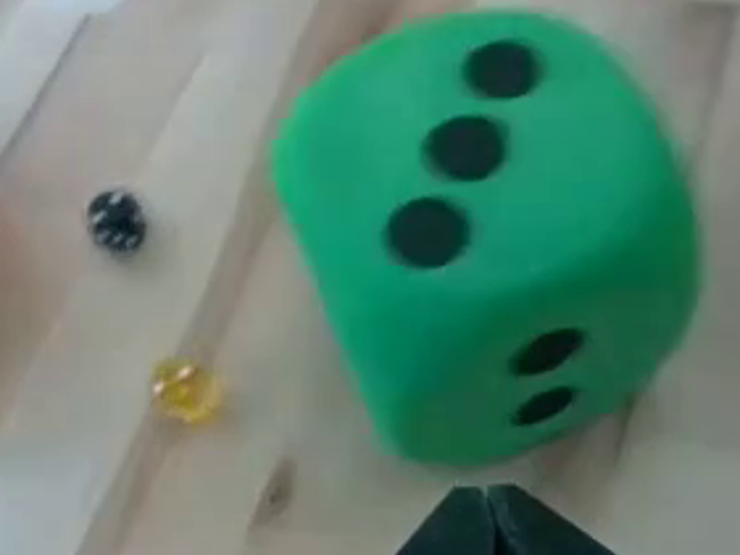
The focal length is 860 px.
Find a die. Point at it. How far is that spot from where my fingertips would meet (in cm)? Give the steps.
Where the fingertips would meet: at (489, 517), depth ~ 11.0 cm
Die: at (483, 177), depth ~ 16.8 cm
Ahead = object depth - fingertip depth = 16.8 - 11.0 = 5.8 cm
Right of the fingertips ~ 0.4 cm
Down from the fingertips ~ -5.7 cm
Distance = sqrt(ahead**2 + right**2 + down**2) = sqrt(5.8**2 + 0.4**2 + (-5.7)**2) = 8.1 cm
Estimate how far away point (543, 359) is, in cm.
17.7
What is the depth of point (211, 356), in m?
0.252
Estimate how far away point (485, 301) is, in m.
0.158
